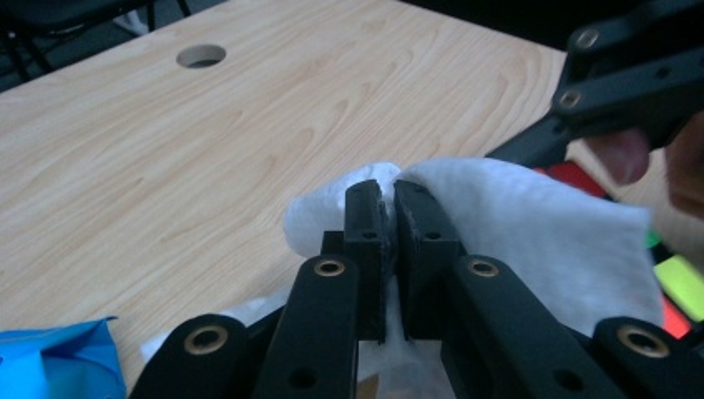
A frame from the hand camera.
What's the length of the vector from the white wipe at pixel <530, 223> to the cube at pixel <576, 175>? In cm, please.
A string stretched from the white wipe at pixel <530, 223> to the cube at pixel <576, 175> would measure 3.7cm.

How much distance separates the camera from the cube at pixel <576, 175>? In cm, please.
Relative to the camera, the cube at pixel <576, 175> sits at a depth of 10.4cm.

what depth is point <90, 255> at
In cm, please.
From where the picture was taken, point <90, 255> is about 21.7cm away.

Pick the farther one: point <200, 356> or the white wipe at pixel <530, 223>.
Between point <200, 356> and the white wipe at pixel <530, 223>, the greater distance from the camera belongs to the white wipe at pixel <530, 223>.

